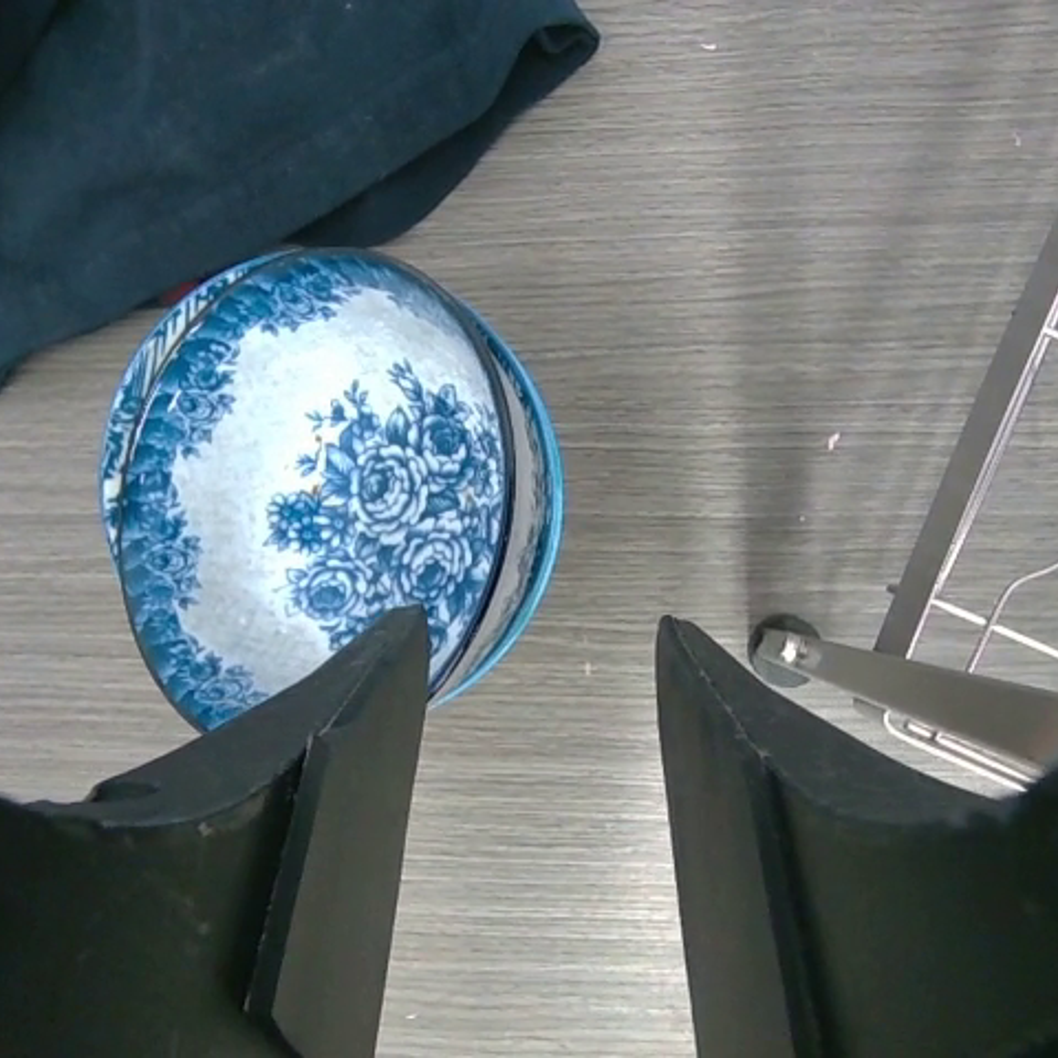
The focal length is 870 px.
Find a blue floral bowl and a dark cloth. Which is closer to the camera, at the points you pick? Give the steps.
Blue floral bowl: pixel (342, 457), depth ≈ 23.4 cm
Dark cloth: pixel (150, 142), depth ≈ 27.3 cm
Depths: 23.4 < 27.3
Answer: blue floral bowl
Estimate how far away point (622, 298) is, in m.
0.297
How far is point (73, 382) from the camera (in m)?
0.312
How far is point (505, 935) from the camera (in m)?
0.289
